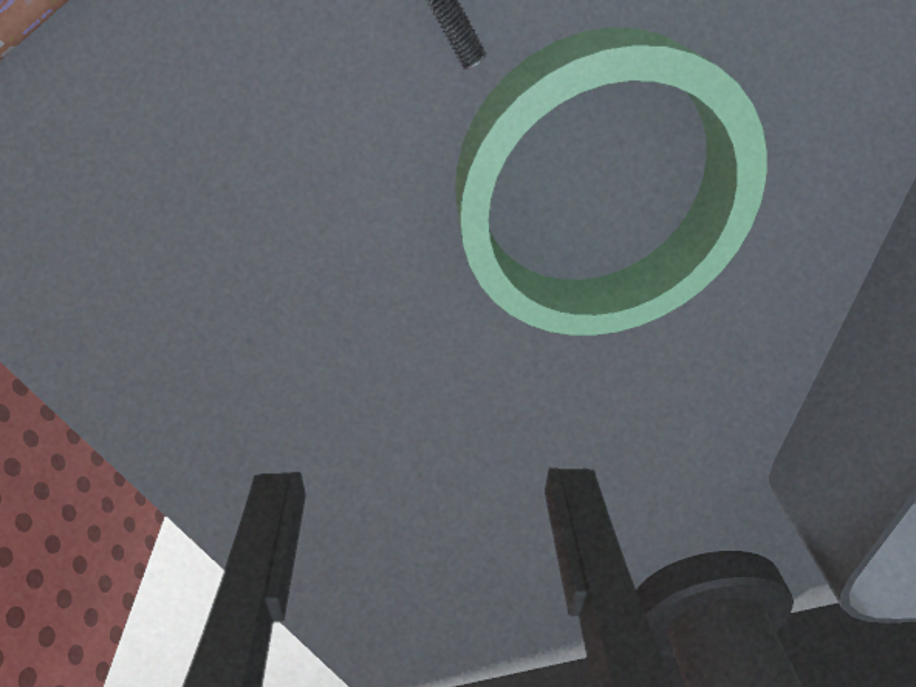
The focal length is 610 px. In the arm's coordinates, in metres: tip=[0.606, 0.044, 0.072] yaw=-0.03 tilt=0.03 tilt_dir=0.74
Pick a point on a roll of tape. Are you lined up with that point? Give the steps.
Roll of tape: at (695, 234)
Where the gripper would land: (413, 213)
Gap right in the image ≈ 0.096 m
Gap up in the image ≈ -0.004 m
Image right, in the arm's axes = (cos(yaw), sin(yaw)) = (cos(-0.03), sin(-0.03)) = (1.000, -0.030)
Image up, in the arm's axes = (-sin(yaw), cos(yaw)) = (0.030, 1.000)
Move = gap right × image right + gap up × image up = 0.096 × (1.000, -0.030) + (-0.004) × (0.030, 1.000) = (0.096, -0.007) m
Goal = tip + move = (0.606, 0.044) + (0.096, -0.007) = (0.702, 0.037) m
Distance to move = √(0.096² + (-0.007)²) = 0.096 m
Lined up (within 0.02 m)? 0.096 ≥ 0.02, so no
